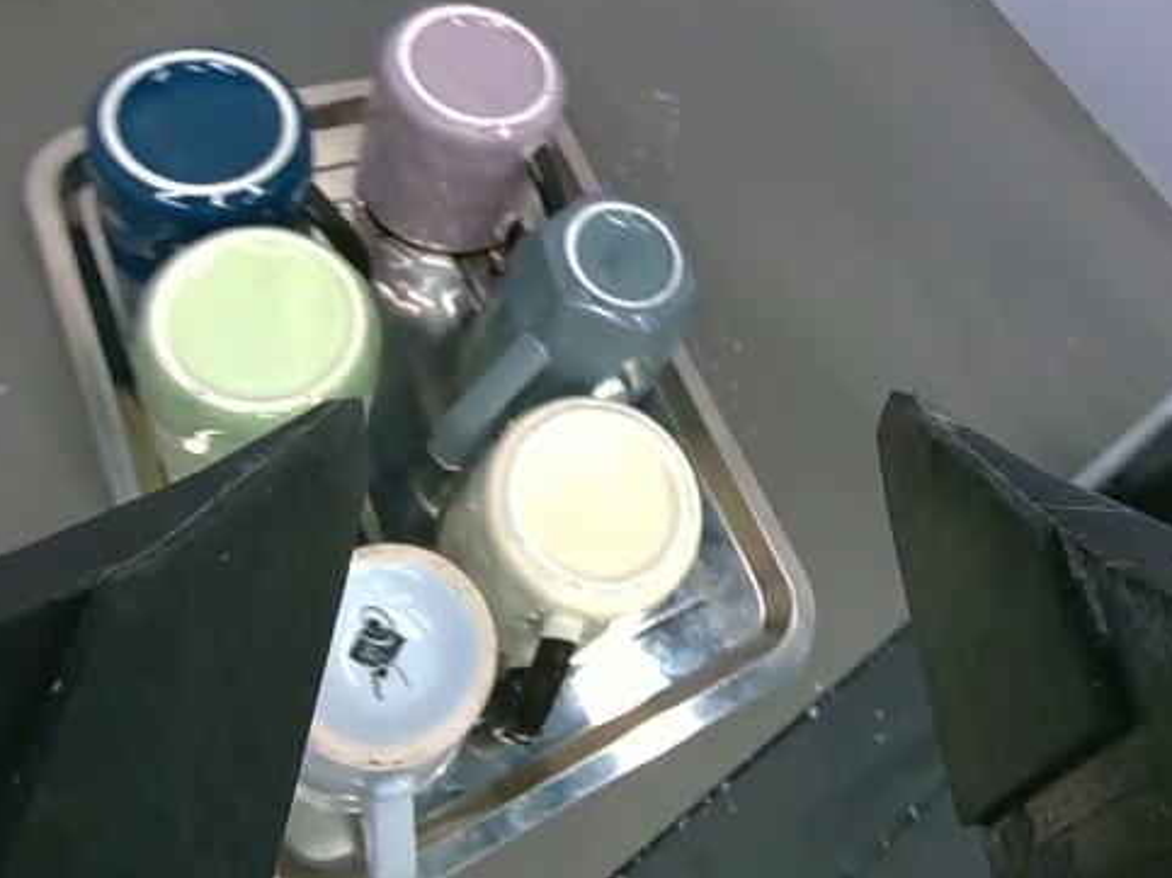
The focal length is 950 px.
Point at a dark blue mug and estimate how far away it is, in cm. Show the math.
Location: (200, 129)
Edge pixels: (97, 194), (302, 104)
Span in pixels = √((302 - 97)² + (194 - 104)²) = 224 px
Real span ≈ 8.3 cm
Depth = focal length × real span / span in pixels = 950 × 8.3 / 224 = 35.2 cm
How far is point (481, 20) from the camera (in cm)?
43.2
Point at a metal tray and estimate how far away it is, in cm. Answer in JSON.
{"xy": [729, 639], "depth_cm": 42.1}
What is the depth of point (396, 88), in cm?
40.0
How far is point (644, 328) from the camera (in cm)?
35.1
